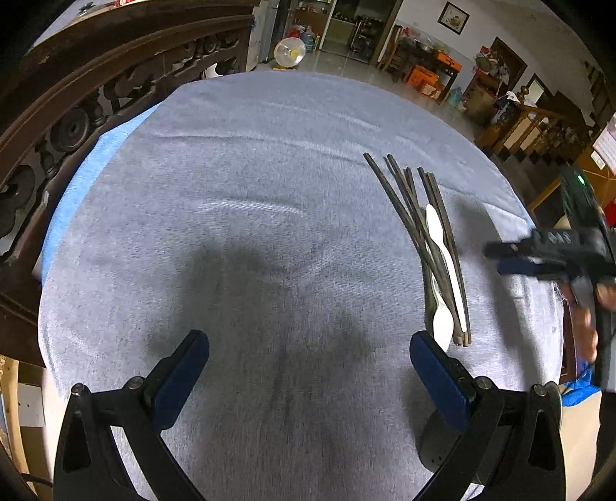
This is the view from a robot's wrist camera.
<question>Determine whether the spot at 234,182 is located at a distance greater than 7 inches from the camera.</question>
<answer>Yes</answer>
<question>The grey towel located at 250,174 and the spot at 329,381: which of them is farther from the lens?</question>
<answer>The grey towel located at 250,174</answer>
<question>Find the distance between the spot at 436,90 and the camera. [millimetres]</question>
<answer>2667 millimetres</answer>
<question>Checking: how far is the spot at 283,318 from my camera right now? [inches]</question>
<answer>6.8 inches</answer>
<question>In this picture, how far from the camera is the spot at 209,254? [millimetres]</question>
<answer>182 millimetres</answer>
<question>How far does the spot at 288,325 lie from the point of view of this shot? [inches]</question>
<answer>6.8 inches</answer>
